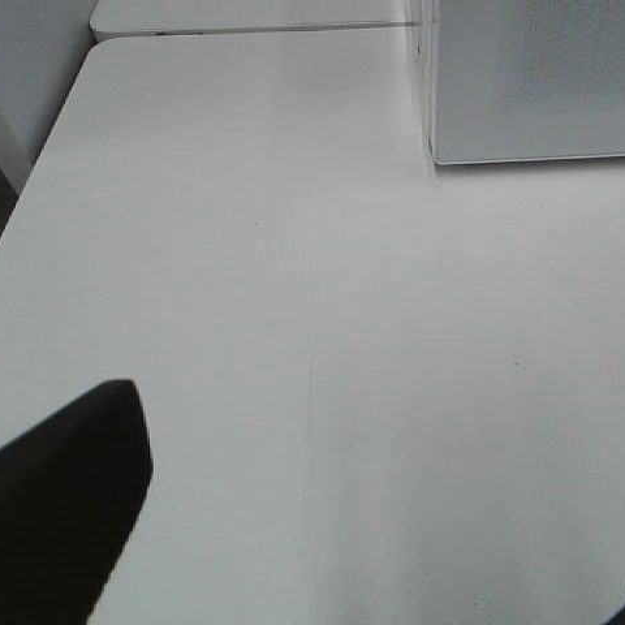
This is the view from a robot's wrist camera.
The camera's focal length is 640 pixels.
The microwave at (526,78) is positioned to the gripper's right.
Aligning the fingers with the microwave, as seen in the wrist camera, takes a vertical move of 46 millimetres up.
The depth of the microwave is 465 millimetres.
